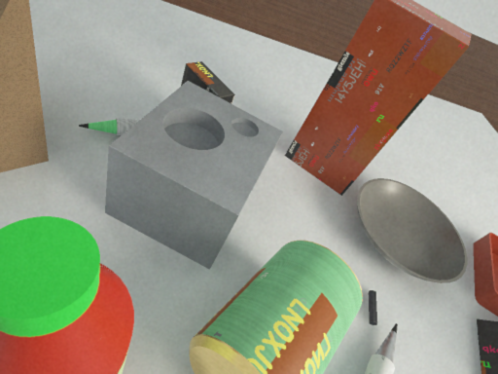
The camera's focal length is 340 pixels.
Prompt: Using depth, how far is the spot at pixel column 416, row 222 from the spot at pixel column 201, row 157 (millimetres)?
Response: 294

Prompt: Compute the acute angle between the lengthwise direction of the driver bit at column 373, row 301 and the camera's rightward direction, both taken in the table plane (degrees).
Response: 76

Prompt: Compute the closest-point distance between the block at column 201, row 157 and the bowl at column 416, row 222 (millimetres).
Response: 109

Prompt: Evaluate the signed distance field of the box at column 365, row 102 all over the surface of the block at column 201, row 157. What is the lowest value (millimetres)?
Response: 75

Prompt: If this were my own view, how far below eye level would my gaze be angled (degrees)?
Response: 44

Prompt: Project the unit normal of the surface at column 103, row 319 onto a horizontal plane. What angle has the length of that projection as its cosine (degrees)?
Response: 26

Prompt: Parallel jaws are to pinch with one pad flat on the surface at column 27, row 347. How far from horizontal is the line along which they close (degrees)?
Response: 27

